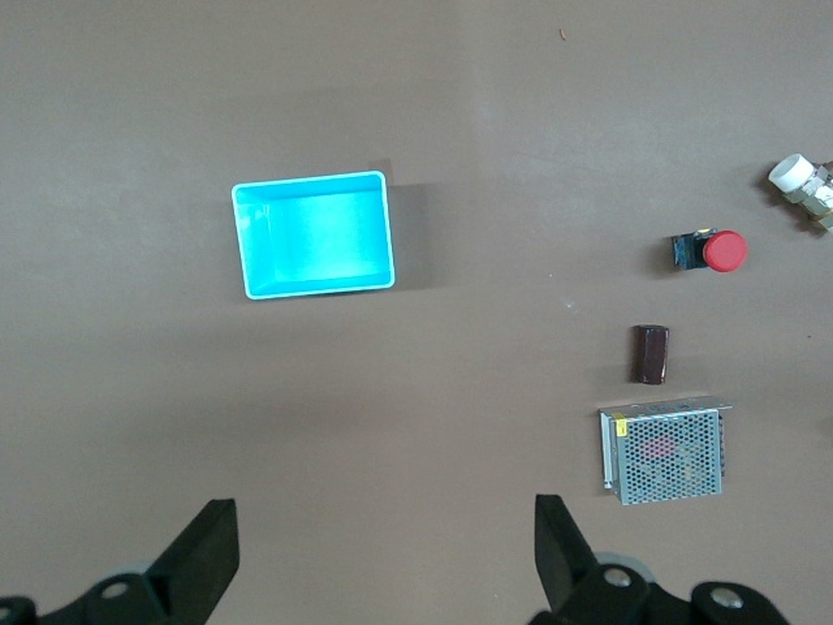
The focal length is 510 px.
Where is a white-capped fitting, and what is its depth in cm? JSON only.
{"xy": [794, 169], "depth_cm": 49.2}
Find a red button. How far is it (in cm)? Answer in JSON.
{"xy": [724, 253], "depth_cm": 46.2}
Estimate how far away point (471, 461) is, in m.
0.574
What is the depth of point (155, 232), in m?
0.538
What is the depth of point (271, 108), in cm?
51.8
